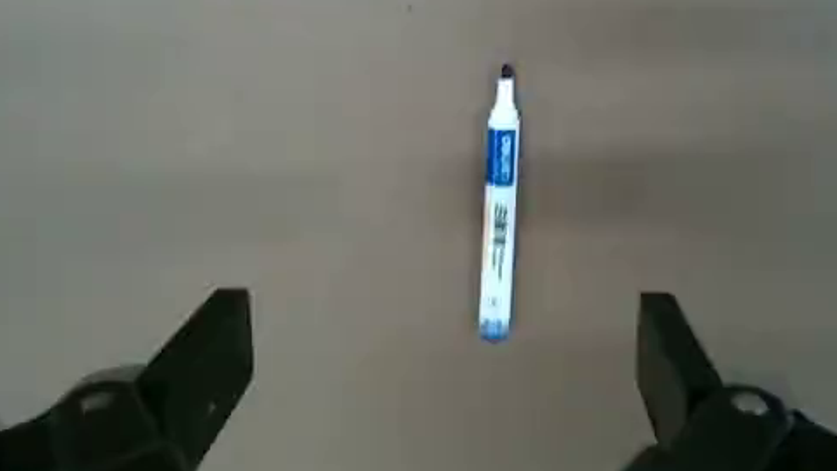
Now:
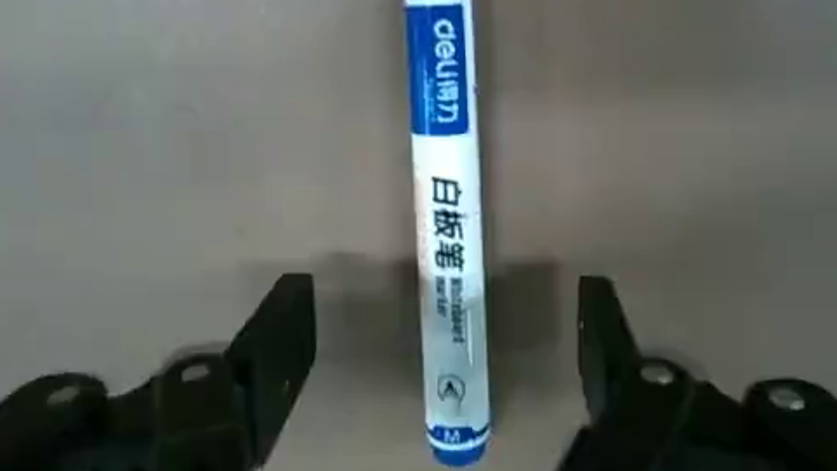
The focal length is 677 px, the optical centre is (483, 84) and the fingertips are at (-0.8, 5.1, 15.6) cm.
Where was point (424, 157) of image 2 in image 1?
[491, 194]
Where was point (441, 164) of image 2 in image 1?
[499, 198]
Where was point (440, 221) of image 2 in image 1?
[496, 224]
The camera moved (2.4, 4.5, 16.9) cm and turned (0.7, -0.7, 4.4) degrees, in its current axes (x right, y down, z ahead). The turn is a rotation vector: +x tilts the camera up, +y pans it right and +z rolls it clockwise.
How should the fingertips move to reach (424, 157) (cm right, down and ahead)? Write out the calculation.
Same point in image 1: (491, 194)
Lens distortion: small
With the camera's turn undone = (491, 194) rotated by (-0.7, 0.7, -4.4) degrees = (508, 201)
Parallax in x = 508 - 424 = 84 px
Pixels from centre = 508 - 483 = 25 px
Depth = (focal length · move right - pixels from centre · move ahead) / parallax = (677 · 2.4 - 25 · 16.9) / 84 = (1624.8 - 422.5) / 84 = 1202.3 / 84 = 14.3 cm
Right of the camera = (x - centre x) · depth / focal length = (424 - 483) · 14.3 / 677 = -1.2 cm
Down from the camera = (y - centre y) · depth / focal length = (157 - 84) · 14.3 / 677 = 1.5 cm
From the fingertips = (right, down, depth) - fingertips = (-1.2, 1.5, 14.3) - (-0.8, 5.1, 15.6) = (-0.4, -3.6, -1.3) cm
Would closing now pinch that exact spot? no
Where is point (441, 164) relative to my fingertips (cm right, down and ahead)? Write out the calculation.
Same point in image 1: (499, 198)
Lens distortion: small
With the camera's turn undone = (499, 198) rotated by (-0.7, 0.7, -4.4) degrees = (516, 205)
Parallax in x = 516 - 441 = 75 px
Pixels from centre = 516 - 483 = 33 px
Depth = (focal length · move right - pixels from centre · move ahead) / parallax = (677 · 2.4 - 33 · 16.9) / 75 = (1624.8 - 557.7) / 75 = 1067.1 / 75 = 14.2 cm
Right of the camera = (x - centre x) · depth / focal length = (441 - 483) · 14.2 / 677 = -0.9 cm
Down from the camera = (y - centre y) · depth / focal length = (164 - 84) · 14.2 / 677 = 1.7 cm
From the fingertips = (right, down, depth) - fingertips = (-0.9, 1.7, 14.2) - (-0.8, 5.1, 15.6) = (-0.1, -3.4, -1.4) cm
Would closing now pinch that exact spot? no
